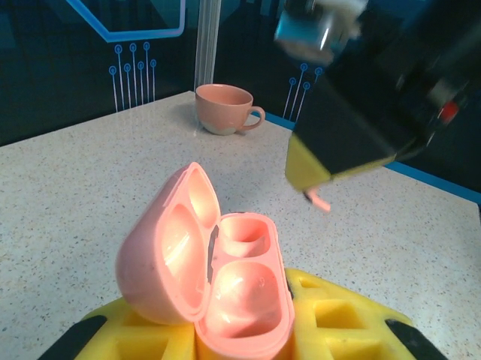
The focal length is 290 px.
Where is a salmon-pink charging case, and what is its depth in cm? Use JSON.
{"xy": [224, 286], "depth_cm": 7.1}
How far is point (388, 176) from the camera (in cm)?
57.7
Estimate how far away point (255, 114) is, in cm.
74.3
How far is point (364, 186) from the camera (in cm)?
53.4
